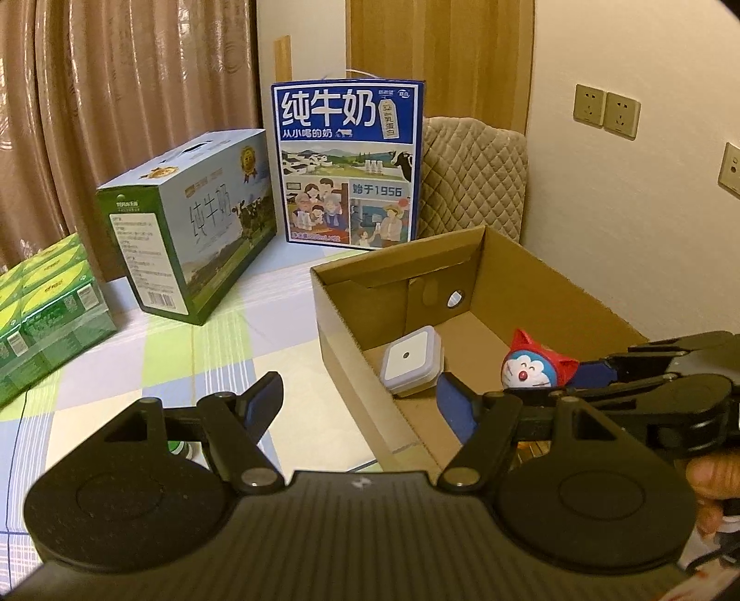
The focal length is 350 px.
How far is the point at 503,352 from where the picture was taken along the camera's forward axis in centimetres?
39.2

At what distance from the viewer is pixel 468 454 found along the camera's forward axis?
0.07m

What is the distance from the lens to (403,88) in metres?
0.41

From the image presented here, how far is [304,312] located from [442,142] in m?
0.43

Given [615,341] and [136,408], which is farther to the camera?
[615,341]

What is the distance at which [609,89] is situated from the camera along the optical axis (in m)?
0.51

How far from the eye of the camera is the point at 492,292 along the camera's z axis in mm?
402

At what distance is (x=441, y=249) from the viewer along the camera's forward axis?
1.178 feet

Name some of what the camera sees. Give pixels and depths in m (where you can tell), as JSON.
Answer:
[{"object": "open cardboard box", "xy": [352, 319]}, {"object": "quilted chair", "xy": [477, 180], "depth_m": 0.691}, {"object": "red hood", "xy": [532, 365], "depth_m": 0.194}, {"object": "small white square container", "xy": [412, 363], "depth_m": 0.329}, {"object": "blue milk carton", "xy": [349, 162], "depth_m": 0.496}, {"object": "green-white milk carton", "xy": [194, 231], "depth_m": 0.394}]

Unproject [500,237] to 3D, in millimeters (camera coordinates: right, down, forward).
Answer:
(155, -63, 362)

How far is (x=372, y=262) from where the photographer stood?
329mm

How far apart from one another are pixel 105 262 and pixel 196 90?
77.6 centimetres

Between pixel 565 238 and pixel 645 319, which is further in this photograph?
pixel 565 238

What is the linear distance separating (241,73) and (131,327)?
110.0 cm

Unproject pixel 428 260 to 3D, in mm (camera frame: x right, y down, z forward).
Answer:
(70, -35, 358)

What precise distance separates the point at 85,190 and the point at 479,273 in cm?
138.5

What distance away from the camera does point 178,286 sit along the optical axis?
39.7 centimetres
